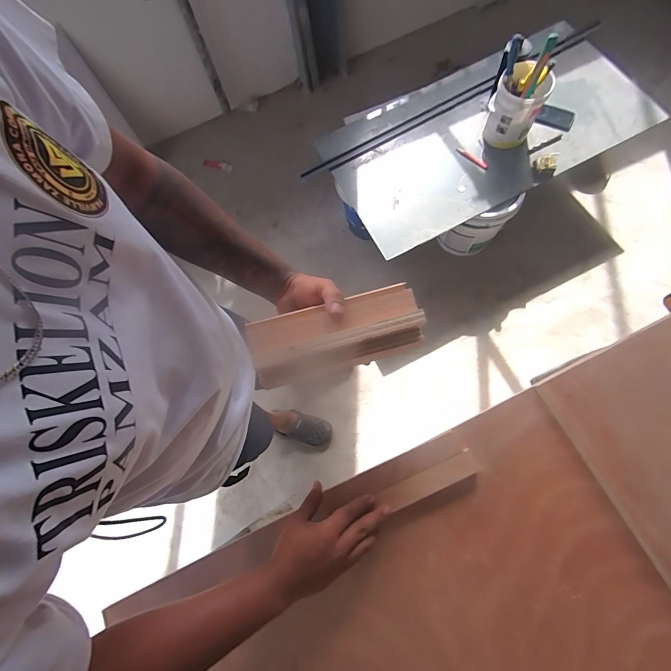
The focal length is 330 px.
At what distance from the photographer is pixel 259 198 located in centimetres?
179.3

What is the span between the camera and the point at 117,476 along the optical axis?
253 millimetres

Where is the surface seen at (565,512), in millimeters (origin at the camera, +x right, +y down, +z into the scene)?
(331, 255, 479)

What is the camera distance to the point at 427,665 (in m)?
0.45

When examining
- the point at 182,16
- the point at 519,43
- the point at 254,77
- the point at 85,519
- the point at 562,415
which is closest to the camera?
the point at 85,519

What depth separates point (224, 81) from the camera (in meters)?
1.72

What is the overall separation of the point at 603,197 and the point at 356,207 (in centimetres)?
127.9

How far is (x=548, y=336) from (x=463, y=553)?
1254mm

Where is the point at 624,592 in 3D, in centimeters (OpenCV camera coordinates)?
(38.5, 34.2, 44.3)

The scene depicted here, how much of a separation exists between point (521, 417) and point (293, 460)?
41.47 inches

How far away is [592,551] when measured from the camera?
1.510 feet

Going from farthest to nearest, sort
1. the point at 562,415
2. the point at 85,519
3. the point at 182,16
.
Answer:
the point at 182,16, the point at 562,415, the point at 85,519

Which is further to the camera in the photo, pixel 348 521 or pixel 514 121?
pixel 514 121

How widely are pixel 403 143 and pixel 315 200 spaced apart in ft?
1.68

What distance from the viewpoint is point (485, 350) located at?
1.42 m

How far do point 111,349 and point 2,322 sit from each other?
7.0 cm

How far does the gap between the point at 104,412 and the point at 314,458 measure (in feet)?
4.00

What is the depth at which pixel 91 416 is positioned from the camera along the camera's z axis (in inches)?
8.95

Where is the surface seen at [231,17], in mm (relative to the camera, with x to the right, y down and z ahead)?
(-457, -1403, 1464)

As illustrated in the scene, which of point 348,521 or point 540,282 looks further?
point 540,282

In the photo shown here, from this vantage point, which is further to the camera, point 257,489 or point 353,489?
point 257,489

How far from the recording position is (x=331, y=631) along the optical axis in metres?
0.46

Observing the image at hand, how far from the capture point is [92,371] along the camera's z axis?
23.6cm
